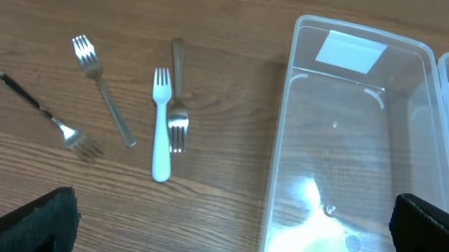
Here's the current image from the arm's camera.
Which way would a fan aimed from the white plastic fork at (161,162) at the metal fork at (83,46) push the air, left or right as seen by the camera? left
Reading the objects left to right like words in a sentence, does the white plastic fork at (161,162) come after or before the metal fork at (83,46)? after
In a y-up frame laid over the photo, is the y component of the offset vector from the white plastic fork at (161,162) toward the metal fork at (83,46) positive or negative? positive
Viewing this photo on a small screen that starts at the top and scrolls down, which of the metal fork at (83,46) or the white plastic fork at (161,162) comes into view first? the metal fork
